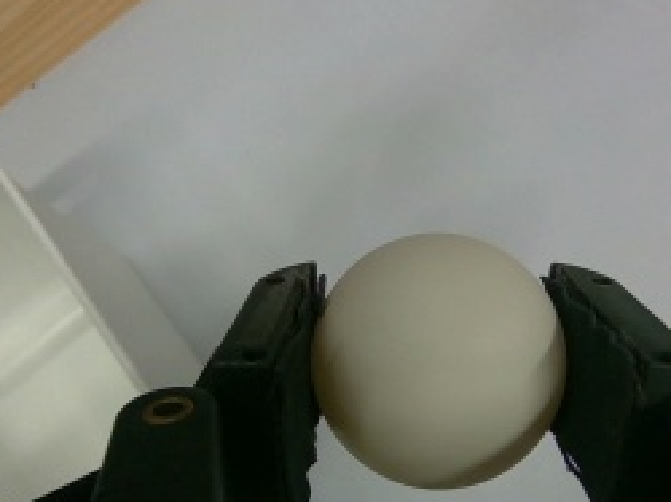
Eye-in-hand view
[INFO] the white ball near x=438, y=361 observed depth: 8.6 cm
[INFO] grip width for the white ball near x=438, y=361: 4.0 cm
